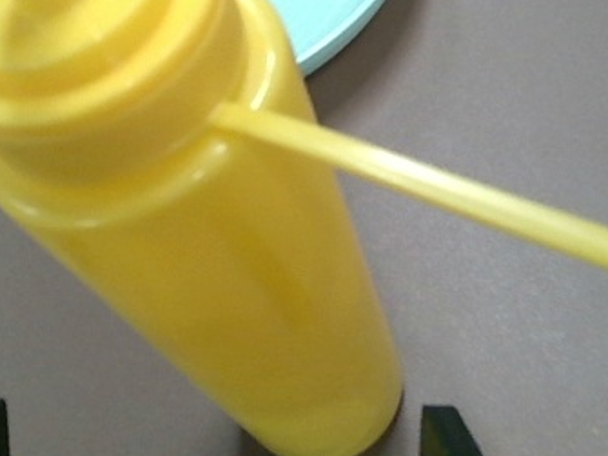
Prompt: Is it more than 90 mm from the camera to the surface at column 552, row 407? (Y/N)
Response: Y

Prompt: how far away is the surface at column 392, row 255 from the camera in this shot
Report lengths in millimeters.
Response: 225 mm

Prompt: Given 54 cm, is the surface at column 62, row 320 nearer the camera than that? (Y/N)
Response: Y

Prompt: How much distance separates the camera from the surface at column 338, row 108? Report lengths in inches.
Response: 10.2 in

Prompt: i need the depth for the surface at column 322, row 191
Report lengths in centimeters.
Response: 10.8 cm

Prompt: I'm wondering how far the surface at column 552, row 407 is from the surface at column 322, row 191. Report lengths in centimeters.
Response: 11.9 cm

